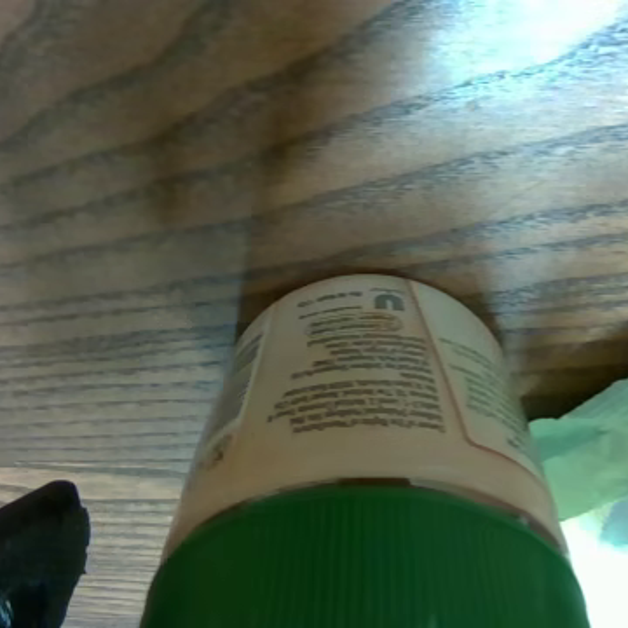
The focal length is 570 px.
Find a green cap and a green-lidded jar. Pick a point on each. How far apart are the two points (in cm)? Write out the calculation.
Green cap: pixel (337, 555), depth ≈ 6.4 cm
Green-lidded jar: pixel (368, 517), depth ≈ 6.8 cm
Difference across the image ≈ 0.5 cm
Depth difference = 6.8 - 6.4 = 0.4 cm
Distance = √(difference across the image² + depth difference²) = √(0.5² + 0.4²) = 0.6 cm
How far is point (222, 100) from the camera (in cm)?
10.8
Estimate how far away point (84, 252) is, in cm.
12.5
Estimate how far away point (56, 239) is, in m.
0.123
